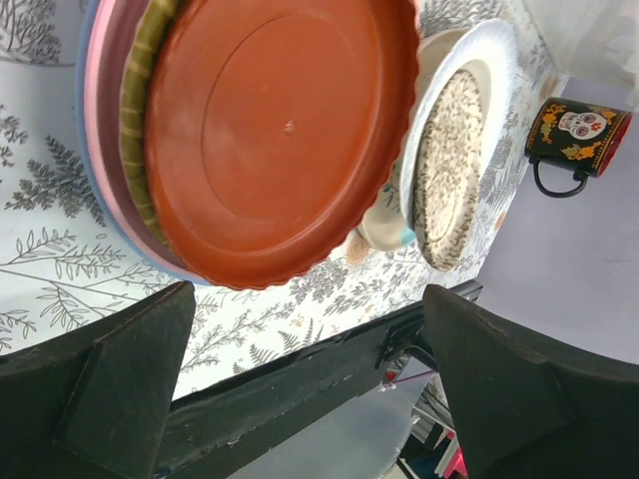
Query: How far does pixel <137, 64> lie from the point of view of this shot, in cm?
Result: Roughly 13cm from the viewpoint.
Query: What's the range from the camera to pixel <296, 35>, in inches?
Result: I'd estimate 7in.
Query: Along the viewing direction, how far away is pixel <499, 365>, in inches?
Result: Around 3in.
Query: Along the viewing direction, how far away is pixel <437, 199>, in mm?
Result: Looks like 346mm.
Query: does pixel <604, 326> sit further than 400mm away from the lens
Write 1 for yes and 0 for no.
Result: 1
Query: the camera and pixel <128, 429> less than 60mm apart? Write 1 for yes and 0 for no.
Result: 0
